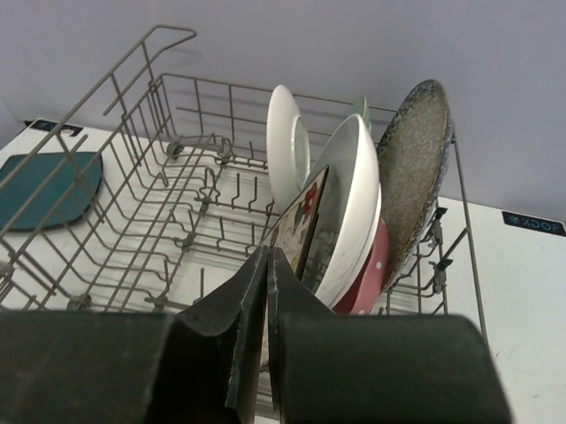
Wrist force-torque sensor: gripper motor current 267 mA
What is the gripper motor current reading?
267 mA
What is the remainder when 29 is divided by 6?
The remainder is 5.
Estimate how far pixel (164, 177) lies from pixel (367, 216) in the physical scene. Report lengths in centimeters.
48.4
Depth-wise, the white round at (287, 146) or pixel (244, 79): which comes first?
white round at (287, 146)
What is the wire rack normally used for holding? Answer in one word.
Dishes
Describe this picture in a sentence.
A wire rack holding several upright plates sits on a white surface, with a dark gripper in the foreground.
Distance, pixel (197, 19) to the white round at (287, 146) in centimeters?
25.6
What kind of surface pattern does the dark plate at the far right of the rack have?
It has a speckled, mottled pattern.
